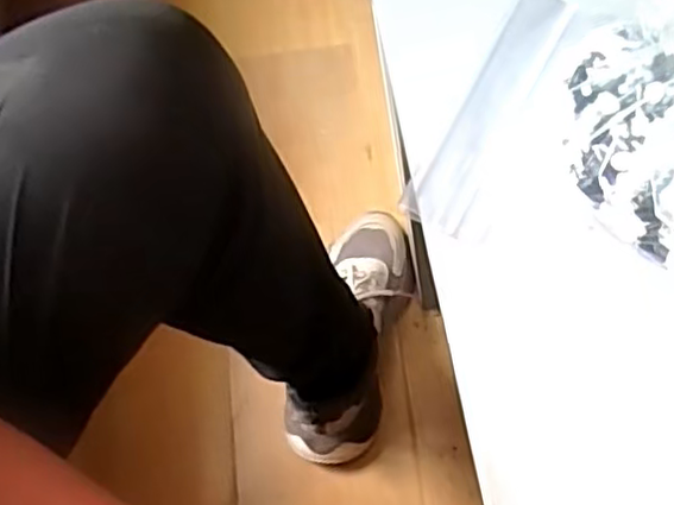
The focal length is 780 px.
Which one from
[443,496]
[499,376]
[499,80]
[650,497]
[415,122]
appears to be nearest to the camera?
[650,497]

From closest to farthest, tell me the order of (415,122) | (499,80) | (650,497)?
(650,497), (499,80), (415,122)

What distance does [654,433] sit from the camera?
405 mm

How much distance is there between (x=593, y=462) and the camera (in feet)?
1.337

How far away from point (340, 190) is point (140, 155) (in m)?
0.636

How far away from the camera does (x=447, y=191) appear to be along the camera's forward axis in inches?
18.40

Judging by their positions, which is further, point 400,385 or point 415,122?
point 400,385

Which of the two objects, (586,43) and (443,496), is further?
(443,496)

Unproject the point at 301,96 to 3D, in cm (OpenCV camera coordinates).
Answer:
(-4.6, -22.0, 114.0)

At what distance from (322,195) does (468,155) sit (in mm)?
613

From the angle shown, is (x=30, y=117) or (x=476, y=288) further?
(x=476, y=288)

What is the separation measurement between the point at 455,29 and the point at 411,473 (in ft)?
1.554

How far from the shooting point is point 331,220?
106.6 cm

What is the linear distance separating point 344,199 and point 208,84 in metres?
0.605

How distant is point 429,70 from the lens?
674mm

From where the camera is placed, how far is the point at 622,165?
414 millimetres

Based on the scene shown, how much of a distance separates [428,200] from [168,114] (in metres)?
0.151

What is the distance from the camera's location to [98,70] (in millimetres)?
410

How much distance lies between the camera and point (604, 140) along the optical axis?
42.4cm

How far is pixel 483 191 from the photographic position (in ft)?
1.536

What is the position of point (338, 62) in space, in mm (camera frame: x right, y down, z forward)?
(5, -263, 1109)

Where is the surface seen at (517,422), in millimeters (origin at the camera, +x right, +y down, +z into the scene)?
(102, 96, 427)

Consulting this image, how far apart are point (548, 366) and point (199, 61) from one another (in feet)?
0.849
